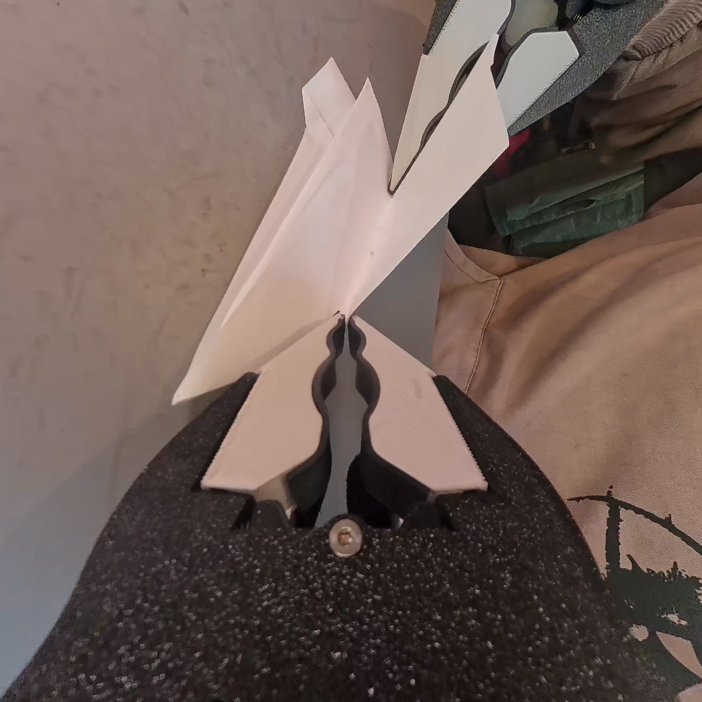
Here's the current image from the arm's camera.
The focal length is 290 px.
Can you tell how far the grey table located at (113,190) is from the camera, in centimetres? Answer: 9.3
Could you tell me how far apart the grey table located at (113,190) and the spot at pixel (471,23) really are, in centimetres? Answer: 17.8
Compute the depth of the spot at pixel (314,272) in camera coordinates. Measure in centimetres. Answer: 15.0
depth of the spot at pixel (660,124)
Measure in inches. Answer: 10.6
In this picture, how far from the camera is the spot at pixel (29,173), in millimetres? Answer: 80
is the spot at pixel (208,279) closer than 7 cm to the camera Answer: no
